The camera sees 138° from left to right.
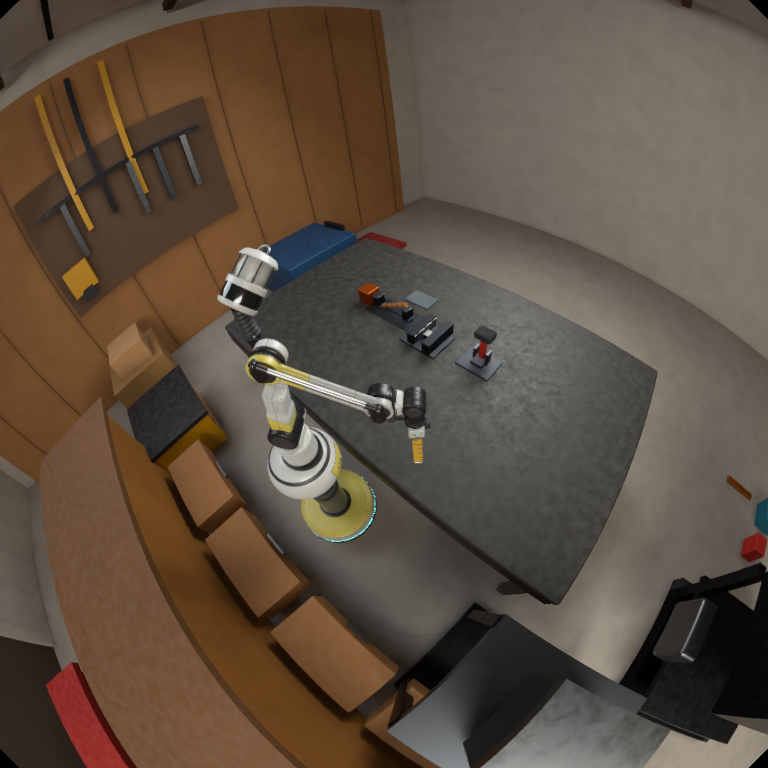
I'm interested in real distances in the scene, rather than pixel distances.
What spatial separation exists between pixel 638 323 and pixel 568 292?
937 mm

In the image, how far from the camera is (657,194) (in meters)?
2.490

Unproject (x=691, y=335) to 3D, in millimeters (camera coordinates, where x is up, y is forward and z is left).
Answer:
(597, 2597, -3786)

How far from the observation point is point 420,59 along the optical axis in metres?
3.212

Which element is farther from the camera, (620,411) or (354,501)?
(354,501)

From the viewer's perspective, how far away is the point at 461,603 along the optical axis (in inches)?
61.48

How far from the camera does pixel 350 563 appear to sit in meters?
1.799

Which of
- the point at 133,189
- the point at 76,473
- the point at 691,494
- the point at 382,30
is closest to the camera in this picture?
the point at 76,473

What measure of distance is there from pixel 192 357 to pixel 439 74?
217.05 inches

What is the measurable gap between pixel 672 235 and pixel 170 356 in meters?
6.433

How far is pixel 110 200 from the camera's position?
73.27 inches

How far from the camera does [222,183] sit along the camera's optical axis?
8.852ft

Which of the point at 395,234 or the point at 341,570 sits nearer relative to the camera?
the point at 341,570

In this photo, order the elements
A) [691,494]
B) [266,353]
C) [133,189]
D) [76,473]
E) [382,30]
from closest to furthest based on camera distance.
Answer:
[266,353], [76,473], [691,494], [133,189], [382,30]

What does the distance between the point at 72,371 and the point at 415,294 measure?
3724 mm

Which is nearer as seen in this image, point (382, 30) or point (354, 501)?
point (354, 501)

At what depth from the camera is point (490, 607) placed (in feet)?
4.973

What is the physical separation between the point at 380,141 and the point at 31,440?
6.264 m

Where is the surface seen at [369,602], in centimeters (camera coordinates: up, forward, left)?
(-133.1, 162.9, 8.8)

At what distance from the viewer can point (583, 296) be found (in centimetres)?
314.6

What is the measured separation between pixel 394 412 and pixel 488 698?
111.1 cm

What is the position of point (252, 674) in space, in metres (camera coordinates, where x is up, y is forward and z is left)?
(-1.277, 0.902, 0.578)

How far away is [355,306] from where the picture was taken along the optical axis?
1999mm
